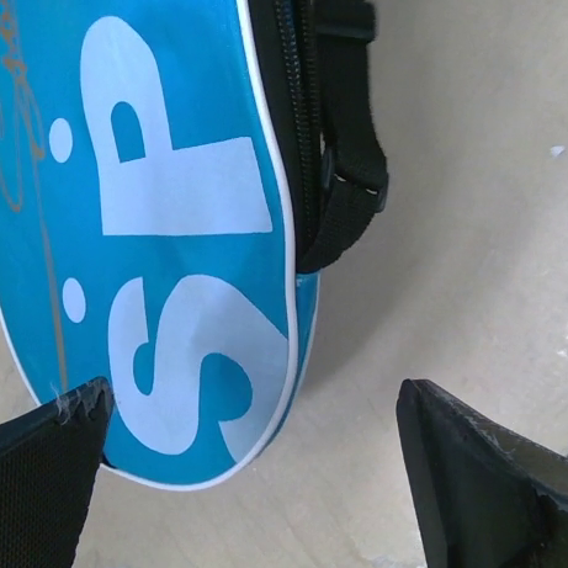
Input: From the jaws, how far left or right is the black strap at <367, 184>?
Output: Right 2.9cm
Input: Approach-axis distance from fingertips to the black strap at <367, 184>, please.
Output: 4.5cm
